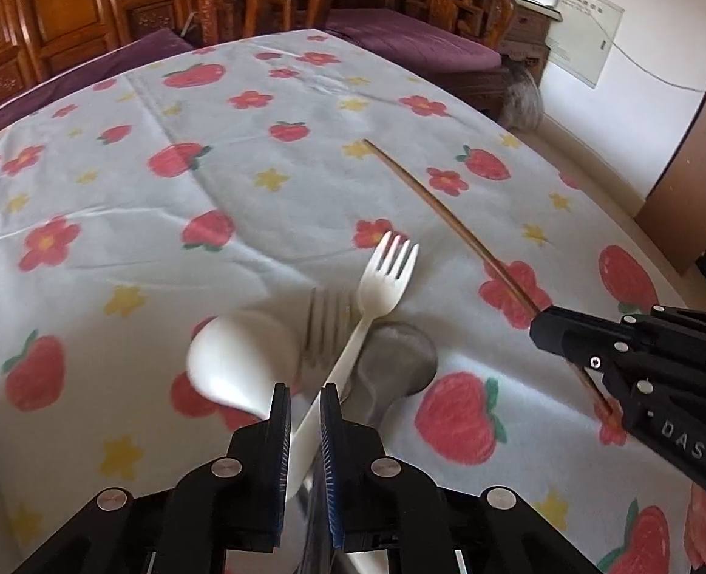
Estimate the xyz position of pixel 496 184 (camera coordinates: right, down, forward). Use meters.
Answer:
(0.126, -0.089, 0.299)

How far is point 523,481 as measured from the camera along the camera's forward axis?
159 mm

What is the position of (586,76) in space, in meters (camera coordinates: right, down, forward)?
(1.012, -0.880, 1.157)

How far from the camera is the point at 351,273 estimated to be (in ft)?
0.720

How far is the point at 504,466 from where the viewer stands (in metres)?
0.163

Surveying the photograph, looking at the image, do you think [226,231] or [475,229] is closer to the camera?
[226,231]

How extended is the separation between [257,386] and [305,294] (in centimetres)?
6.9

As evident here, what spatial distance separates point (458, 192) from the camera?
0.283m

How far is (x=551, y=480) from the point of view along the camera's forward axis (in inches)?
6.30

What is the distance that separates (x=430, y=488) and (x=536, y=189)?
310 millimetres

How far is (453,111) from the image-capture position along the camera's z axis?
374 millimetres

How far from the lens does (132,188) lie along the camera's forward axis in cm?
24.2

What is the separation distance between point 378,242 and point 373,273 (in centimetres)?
3.4

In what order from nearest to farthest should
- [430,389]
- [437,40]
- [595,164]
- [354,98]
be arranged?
[430,389] < [354,98] < [437,40] < [595,164]

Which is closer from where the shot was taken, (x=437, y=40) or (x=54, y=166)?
(x=54, y=166)

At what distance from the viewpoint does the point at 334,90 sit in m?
0.365

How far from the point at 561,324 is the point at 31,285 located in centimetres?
31.2

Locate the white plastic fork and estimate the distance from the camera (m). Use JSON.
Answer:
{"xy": [369, 308], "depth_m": 0.202}
